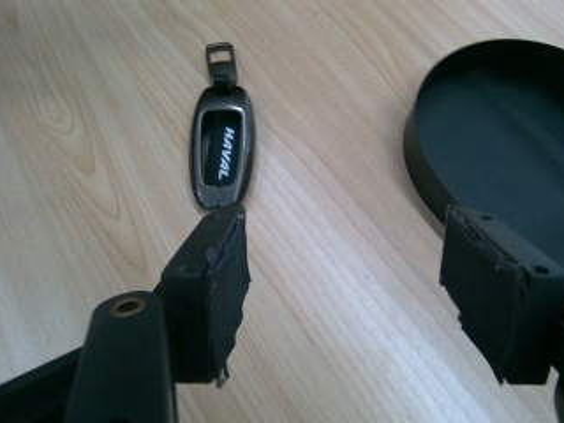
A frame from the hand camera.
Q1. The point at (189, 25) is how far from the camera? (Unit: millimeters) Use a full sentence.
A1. Relative to the camera, the point at (189, 25) sits at a depth of 312 millimeters.

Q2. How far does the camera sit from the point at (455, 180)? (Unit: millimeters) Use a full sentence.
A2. The z-distance from the camera to the point at (455, 180) is 249 millimeters.

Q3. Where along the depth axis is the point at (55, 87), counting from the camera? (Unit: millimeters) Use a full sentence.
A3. The scene depth at the point at (55, 87) is 291 millimeters.

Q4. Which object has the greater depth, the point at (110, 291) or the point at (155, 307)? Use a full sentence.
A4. Of the point at (110, 291) and the point at (155, 307), the camera is farther from the point at (110, 291).

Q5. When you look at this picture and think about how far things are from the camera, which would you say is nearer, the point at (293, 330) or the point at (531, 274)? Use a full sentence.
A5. Comparing the point at (293, 330) and the point at (531, 274), the smaller distance from the camera belongs to the point at (531, 274).

